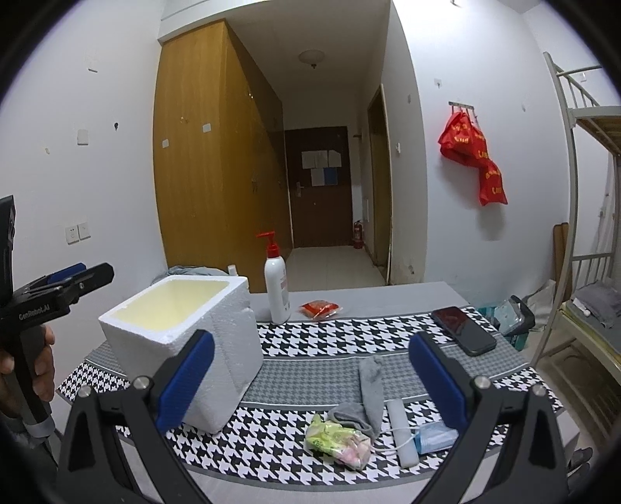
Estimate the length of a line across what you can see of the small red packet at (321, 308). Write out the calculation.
Physical size: about 8.0 cm
Endpoints: (303, 313), (337, 305)
Size in the image = sqrt((337 - 303)^2 + (313 - 305)^2) = 35 px
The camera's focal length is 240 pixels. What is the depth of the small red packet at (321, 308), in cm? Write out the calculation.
Depth = focal length * physical size / size in the image = 240 * 8.0 / 35 = 54.9 cm
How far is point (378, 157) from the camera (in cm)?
255.9
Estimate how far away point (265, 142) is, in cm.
242.4
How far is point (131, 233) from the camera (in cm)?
121.5
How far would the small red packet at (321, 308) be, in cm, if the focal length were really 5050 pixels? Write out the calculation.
Depth = focal length * physical size / size in the image = 5050 * 8.0 / 35 = 1154.3 cm
